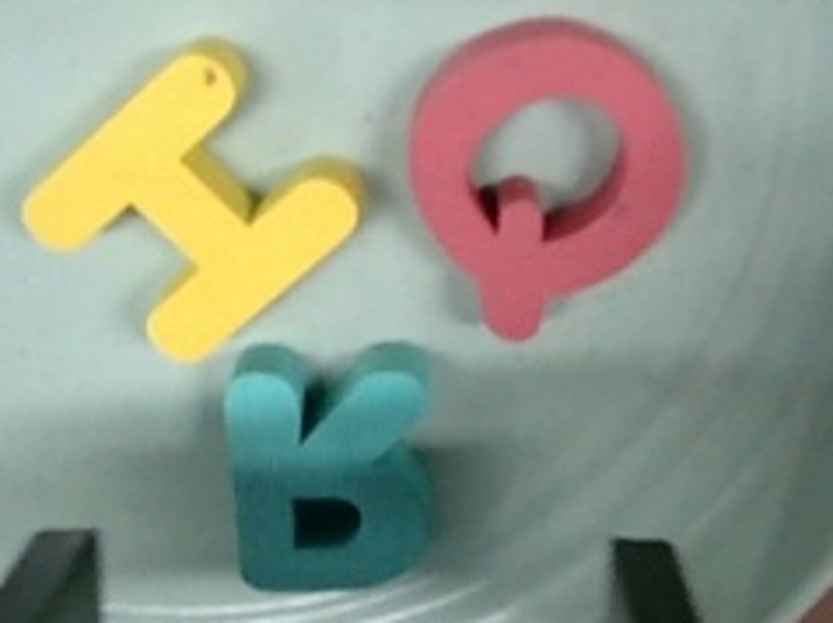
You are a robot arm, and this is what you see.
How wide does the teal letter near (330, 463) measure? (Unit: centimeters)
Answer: Somewhere near 2.5cm.
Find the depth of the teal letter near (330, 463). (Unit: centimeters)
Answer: I'd estimate 17.4cm.
